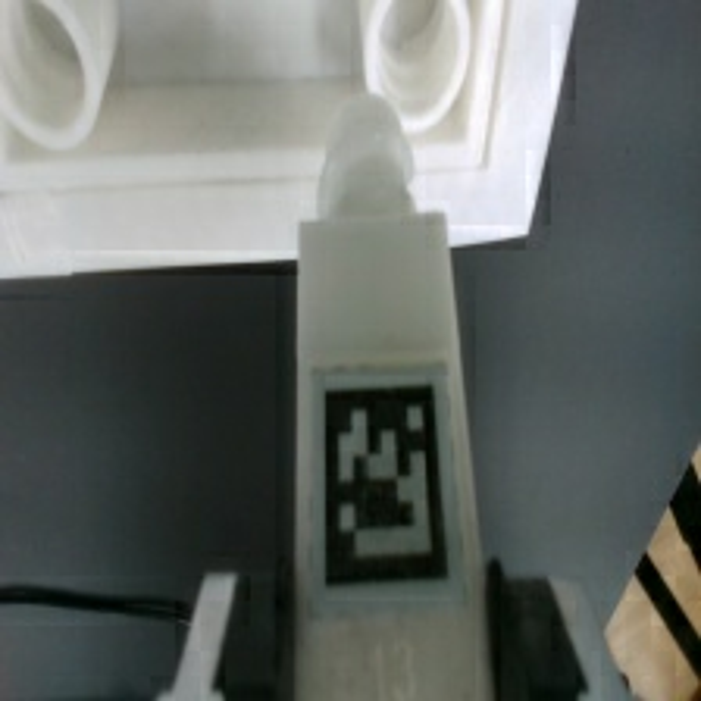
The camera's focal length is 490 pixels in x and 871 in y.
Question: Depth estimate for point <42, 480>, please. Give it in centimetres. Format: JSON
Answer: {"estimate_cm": 28.2}

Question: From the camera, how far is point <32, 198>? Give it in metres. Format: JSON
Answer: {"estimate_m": 0.171}

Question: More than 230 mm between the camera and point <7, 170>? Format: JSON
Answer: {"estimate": false}

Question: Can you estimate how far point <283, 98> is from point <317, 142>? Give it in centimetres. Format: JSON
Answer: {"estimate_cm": 1.9}

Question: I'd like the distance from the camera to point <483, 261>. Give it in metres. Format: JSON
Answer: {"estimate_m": 0.236}

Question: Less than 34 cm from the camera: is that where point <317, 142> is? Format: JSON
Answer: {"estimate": true}

